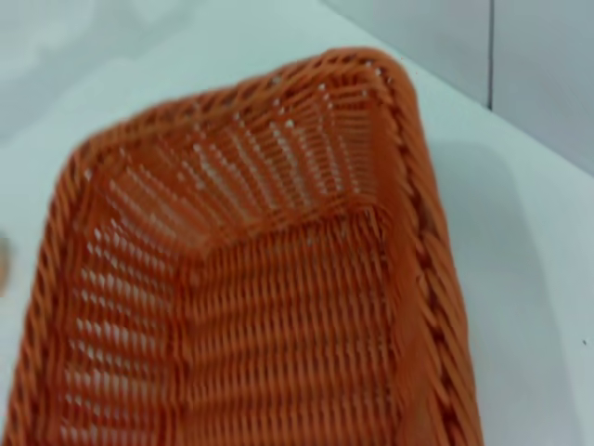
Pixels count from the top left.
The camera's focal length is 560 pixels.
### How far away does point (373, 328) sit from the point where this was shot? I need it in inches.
11.7 in

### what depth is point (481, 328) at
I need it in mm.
289 mm

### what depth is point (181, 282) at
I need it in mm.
342 mm

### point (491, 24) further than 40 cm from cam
no

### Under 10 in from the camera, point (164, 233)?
no

